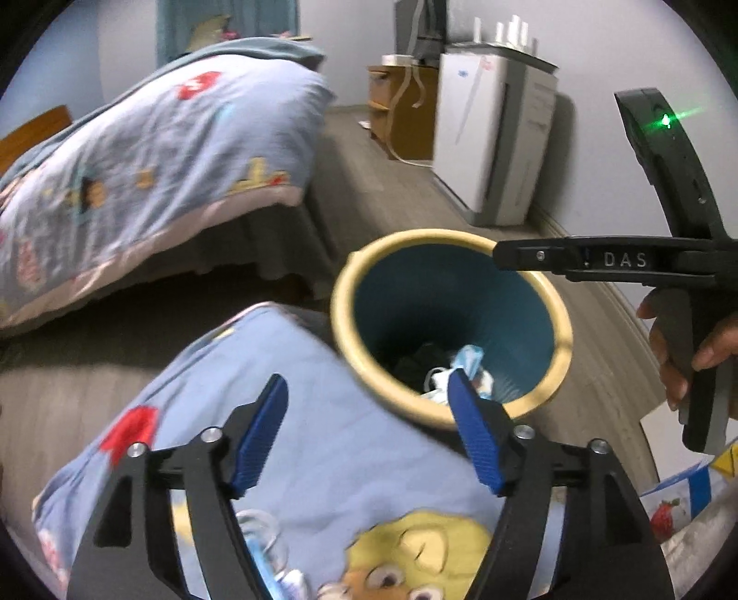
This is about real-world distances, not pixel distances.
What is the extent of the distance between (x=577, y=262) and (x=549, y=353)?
204mm

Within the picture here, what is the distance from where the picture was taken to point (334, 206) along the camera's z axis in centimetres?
94.7

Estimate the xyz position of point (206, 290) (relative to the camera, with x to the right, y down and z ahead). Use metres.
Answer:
(-0.426, -0.038, 0.658)

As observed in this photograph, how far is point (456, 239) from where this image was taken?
359mm

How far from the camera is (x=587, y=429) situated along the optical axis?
40.5 centimetres

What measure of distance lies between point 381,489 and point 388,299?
0.789 ft

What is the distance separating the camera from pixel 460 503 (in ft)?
0.564

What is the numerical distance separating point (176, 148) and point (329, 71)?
272.5cm

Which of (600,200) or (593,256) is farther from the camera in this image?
(600,200)

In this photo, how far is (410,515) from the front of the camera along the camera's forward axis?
0.169 meters

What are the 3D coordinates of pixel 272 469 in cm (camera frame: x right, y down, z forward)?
(-7.9, 13.5, 19.4)

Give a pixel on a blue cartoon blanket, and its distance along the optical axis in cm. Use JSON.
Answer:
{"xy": [323, 439], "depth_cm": 21.4}

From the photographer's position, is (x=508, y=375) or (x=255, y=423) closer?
(x=255, y=423)

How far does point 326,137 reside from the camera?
1.625 meters

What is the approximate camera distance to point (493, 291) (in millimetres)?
373

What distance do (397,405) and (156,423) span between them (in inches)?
9.21

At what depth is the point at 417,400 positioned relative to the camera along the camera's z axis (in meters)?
0.208

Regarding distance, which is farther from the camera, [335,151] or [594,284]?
[335,151]

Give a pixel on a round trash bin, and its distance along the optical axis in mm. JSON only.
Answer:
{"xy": [342, 323], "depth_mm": 260}
